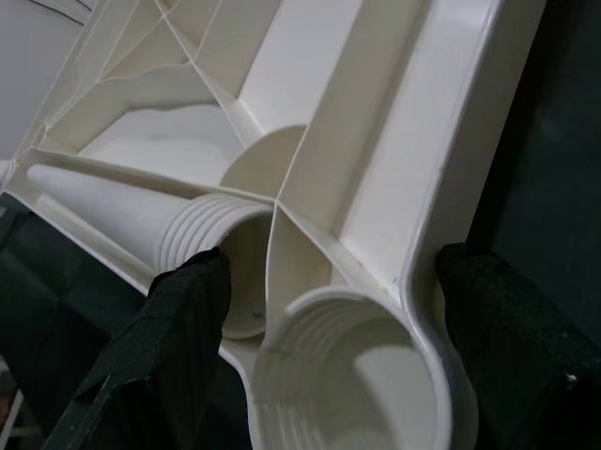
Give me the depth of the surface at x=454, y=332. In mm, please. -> From where the picture was taken, the surface at x=454, y=332 is about 83 mm away.
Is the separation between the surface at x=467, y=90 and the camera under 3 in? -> No
